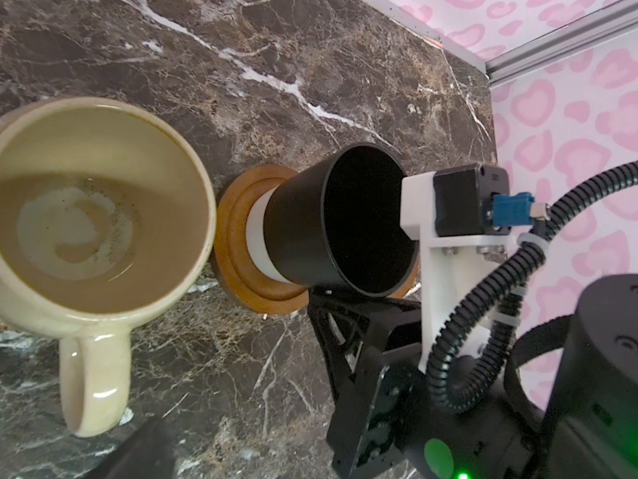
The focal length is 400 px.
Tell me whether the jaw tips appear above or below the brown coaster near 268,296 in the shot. below
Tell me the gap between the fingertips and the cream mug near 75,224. 210 mm
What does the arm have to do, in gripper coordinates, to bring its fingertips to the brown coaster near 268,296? left 65 mm, then down 100 mm, then forward 183 mm
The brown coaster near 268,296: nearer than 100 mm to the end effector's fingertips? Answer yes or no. no
